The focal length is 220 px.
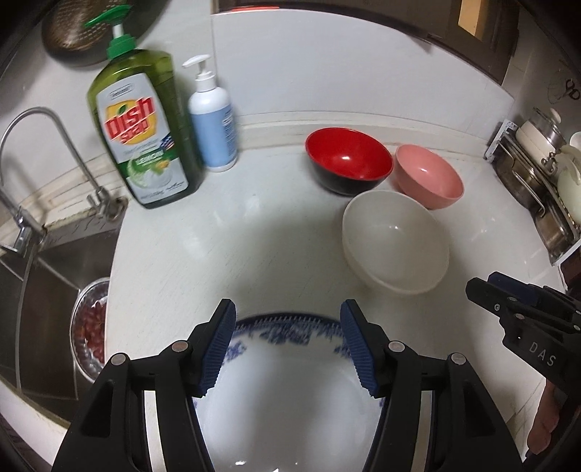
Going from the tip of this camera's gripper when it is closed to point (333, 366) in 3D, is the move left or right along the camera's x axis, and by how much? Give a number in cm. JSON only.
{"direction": "right", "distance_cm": 4.0}

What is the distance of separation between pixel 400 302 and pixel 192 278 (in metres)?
0.229

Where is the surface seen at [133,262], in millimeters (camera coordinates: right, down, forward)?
(-194, 19, 233)

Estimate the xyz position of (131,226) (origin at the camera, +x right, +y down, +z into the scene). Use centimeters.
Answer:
(-22.4, -3.1, 26.3)

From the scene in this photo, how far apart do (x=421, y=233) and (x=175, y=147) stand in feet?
1.006

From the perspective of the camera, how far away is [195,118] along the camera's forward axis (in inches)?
9.02

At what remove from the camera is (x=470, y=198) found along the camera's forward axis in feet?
1.049

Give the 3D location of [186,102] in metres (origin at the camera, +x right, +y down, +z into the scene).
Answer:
(-0.129, -0.184, 0.218)

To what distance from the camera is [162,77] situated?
14.8 centimetres

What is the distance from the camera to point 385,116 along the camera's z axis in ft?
1.109

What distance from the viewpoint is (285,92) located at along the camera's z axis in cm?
28.3

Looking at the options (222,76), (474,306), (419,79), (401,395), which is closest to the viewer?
(401,395)

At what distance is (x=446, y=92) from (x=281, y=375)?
1.799ft

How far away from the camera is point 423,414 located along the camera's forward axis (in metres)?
0.147

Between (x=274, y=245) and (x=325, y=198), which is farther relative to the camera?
(x=325, y=198)

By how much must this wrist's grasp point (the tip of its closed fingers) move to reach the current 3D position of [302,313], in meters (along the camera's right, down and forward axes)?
(0.013, 0.022, 0.055)

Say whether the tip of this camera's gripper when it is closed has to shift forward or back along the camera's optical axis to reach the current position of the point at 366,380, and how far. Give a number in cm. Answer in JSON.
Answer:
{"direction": "back", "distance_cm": 6.1}

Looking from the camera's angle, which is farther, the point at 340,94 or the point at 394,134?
the point at 394,134

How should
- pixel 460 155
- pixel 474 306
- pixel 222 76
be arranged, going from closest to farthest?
pixel 474 306 → pixel 222 76 → pixel 460 155

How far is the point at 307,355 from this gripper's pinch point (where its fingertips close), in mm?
75

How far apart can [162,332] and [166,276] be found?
64 mm

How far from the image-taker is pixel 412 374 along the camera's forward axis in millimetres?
58

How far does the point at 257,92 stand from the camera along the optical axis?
0.275m

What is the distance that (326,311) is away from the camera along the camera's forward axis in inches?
8.35

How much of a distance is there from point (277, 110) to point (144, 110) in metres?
0.211

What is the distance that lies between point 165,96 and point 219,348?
9.28 inches

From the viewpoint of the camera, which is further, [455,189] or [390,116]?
[390,116]
